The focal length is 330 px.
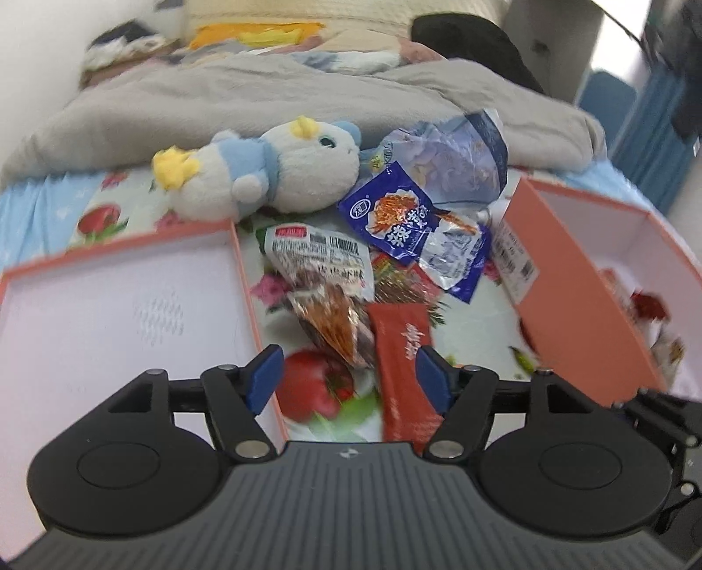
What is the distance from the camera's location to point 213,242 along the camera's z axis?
1.082 ft

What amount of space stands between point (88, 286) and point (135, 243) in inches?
2.92

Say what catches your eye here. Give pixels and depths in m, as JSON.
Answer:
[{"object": "blue spicy-strip packet", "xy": [395, 219], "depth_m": 0.382}, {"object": "red snack bar", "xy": [404, 359], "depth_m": 0.265}]

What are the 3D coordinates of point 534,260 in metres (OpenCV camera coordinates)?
(0.191, -0.015, 0.308)

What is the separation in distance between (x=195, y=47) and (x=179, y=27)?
0.503m

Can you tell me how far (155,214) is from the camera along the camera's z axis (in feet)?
1.189

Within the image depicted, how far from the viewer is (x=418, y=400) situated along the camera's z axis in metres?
0.241

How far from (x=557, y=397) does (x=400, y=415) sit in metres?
0.167

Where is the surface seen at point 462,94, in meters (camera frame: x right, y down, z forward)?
(0.269, -0.441, 0.683)

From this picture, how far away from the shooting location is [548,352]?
0.282 m

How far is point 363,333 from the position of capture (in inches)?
11.03

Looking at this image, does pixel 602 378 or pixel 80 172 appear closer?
pixel 602 378

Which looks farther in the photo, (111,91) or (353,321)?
(111,91)

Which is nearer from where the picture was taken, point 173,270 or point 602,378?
point 602,378

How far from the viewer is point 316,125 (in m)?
0.350

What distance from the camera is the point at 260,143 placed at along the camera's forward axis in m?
0.343

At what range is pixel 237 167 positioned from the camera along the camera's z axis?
1.019 feet

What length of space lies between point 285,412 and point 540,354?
0.832 feet
